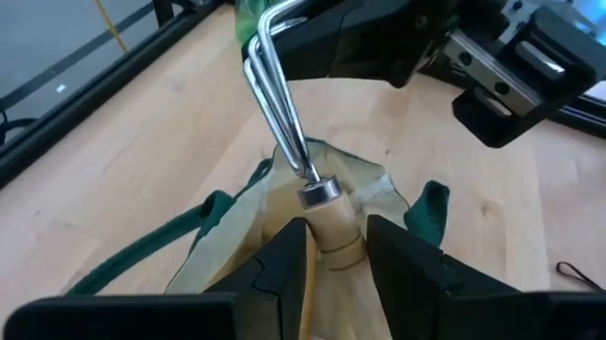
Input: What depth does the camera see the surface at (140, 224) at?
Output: It's about 0.291 m away.
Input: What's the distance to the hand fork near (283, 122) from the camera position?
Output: Roughly 0.112 m.
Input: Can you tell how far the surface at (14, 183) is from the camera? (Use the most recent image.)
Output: Depth: 0.294 m.
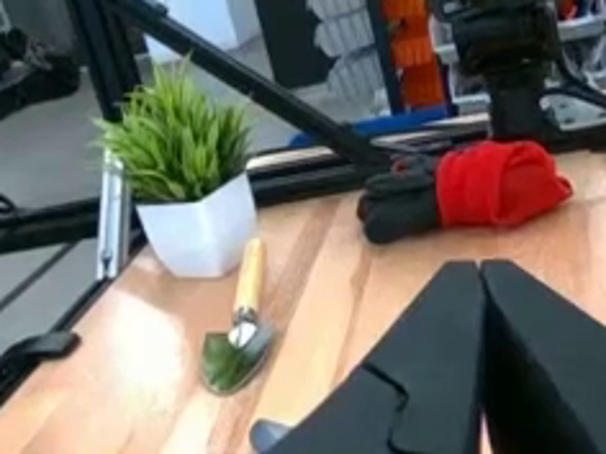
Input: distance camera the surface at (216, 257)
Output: Somewhere near 0.658 m.
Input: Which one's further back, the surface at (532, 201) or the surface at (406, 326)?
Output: The surface at (532, 201) is more distant.
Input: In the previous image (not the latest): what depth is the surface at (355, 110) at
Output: That's 0.430 m.
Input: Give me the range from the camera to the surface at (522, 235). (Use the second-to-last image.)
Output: The surface at (522, 235) sits about 0.351 m away.
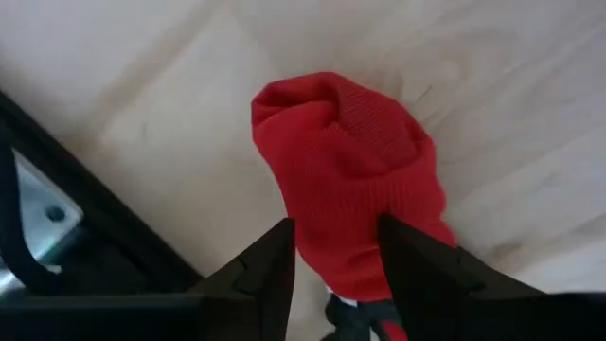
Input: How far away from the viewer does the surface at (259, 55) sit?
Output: Around 0.141 m.
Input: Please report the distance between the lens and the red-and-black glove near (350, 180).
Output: The depth is 0.105 m.
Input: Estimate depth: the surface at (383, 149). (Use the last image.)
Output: The camera is 0.106 m from the surface at (383, 149).
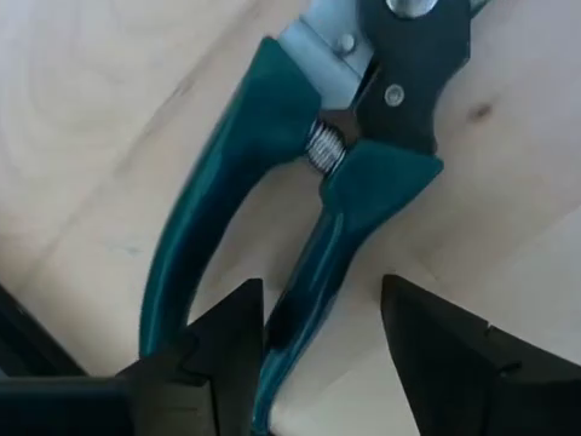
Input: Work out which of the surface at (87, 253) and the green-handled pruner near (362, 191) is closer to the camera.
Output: Closer: the green-handled pruner near (362, 191)
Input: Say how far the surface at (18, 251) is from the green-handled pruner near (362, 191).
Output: Close to 0.115 m.
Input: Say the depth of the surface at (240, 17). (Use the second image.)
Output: Looks like 5.181 m.
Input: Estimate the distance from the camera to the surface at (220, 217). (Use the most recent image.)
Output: 0.095 m or so.
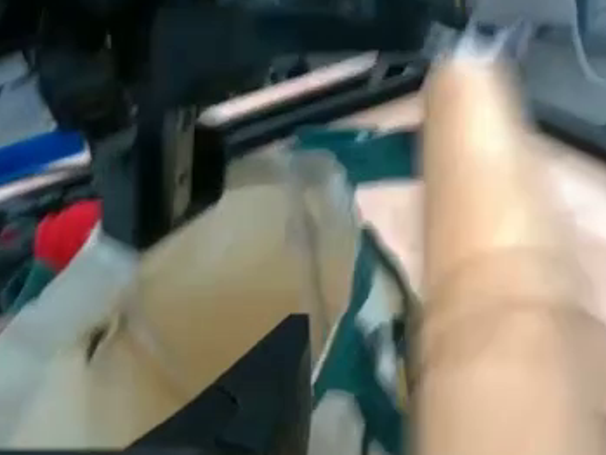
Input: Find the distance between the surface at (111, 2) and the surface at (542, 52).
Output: Approximately 3.145 m.
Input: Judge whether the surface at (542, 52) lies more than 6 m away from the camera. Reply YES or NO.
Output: NO
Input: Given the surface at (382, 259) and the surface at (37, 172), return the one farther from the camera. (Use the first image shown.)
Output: The surface at (37, 172), I'd say.
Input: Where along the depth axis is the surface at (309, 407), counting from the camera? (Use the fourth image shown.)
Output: I'd estimate 0.120 m.
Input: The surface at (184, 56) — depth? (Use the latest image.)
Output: It's roughly 0.150 m from the lens.
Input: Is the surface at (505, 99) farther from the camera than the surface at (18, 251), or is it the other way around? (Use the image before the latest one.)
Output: The surface at (18, 251) lies farther out.
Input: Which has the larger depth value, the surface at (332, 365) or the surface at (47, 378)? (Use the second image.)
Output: The surface at (47, 378) is further.
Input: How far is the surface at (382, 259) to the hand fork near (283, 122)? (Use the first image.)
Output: It's about 0.058 m.
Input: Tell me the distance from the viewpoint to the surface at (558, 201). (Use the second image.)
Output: It's roughly 0.606 m from the lens.
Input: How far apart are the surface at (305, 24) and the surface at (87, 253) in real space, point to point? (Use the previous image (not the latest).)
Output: I'd say 0.094 m.
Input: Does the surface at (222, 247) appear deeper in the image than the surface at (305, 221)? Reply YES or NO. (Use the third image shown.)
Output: YES
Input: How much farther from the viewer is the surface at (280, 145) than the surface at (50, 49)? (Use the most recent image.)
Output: I'd say 0.454 m.
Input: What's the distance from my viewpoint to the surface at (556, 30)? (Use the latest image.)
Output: Its depth is about 3.072 m.
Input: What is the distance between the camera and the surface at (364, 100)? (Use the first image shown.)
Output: That's 0.445 m.
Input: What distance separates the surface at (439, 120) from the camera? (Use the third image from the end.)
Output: About 0.147 m from the camera.
